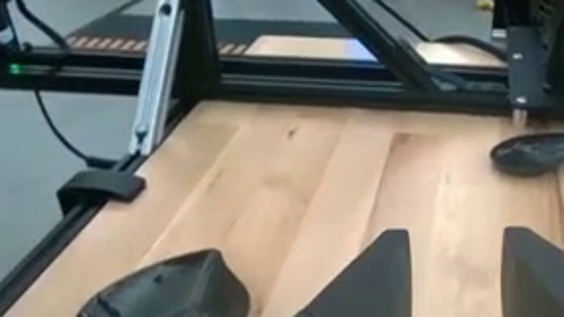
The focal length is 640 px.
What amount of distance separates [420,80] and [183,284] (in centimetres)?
31.2

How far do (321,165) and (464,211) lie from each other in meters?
0.127

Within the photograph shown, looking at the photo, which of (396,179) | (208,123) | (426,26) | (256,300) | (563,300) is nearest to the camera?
(563,300)

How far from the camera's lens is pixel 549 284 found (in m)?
0.078

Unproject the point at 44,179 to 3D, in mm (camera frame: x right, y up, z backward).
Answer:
(-735, -65, -2214)

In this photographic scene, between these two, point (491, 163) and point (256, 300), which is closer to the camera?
point (256, 300)

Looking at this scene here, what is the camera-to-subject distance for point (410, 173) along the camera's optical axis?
19.56 inches

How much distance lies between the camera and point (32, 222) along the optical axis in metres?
1.999

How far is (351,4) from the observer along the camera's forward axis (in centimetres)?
56.6

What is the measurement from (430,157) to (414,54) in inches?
4.56

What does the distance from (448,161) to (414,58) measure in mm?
117

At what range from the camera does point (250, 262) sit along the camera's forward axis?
42.6cm

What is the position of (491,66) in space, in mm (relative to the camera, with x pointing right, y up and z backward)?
(209, 92, -614)

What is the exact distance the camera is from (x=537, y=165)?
0.474 m

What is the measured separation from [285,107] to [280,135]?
56mm

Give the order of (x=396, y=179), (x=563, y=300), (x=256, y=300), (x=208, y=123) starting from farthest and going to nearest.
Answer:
(x=208, y=123) → (x=396, y=179) → (x=256, y=300) → (x=563, y=300)

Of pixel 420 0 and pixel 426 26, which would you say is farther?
pixel 420 0

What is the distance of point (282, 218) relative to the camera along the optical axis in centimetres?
46.4

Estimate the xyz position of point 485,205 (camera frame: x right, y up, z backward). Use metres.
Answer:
(0.149, -0.034, -0.452)

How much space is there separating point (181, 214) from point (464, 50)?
38.3 cm

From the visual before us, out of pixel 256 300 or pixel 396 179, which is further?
pixel 396 179

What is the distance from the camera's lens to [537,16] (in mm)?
554

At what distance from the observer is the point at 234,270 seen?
0.420 meters
